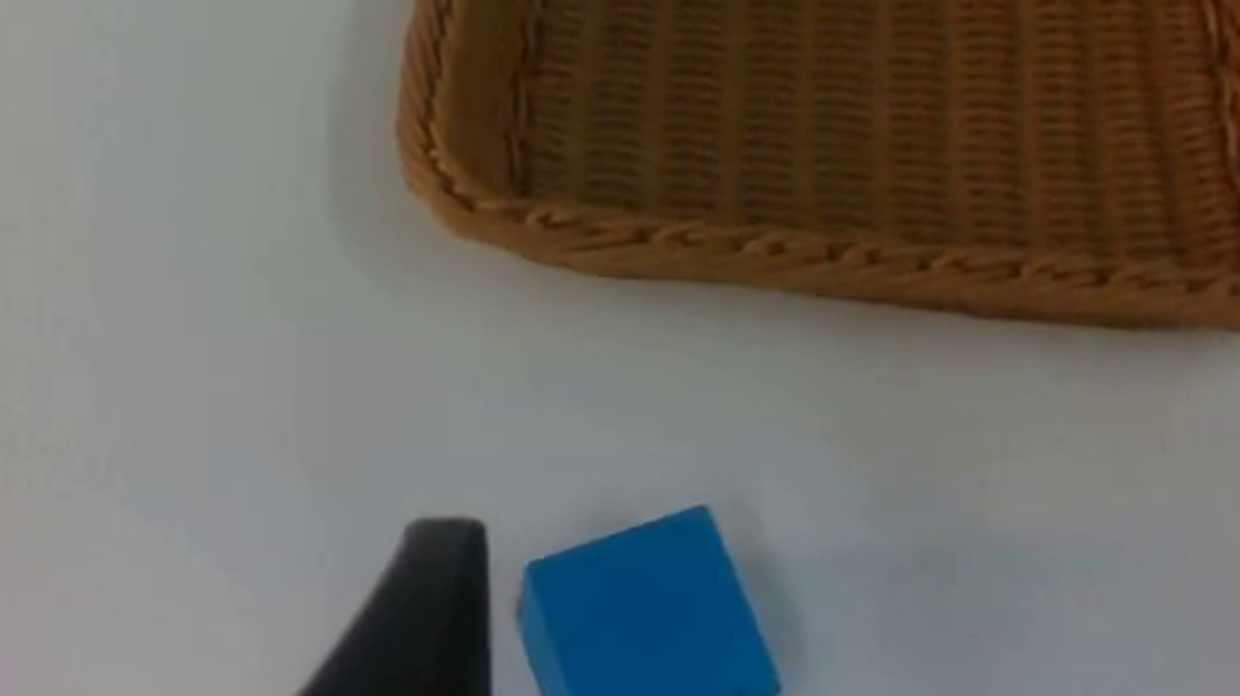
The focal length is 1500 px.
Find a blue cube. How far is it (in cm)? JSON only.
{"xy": [643, 635], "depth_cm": 36.4}
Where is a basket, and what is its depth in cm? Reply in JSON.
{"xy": [447, 57], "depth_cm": 42.2}
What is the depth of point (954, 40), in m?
0.502
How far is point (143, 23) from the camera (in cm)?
49.8
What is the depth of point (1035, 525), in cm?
43.5
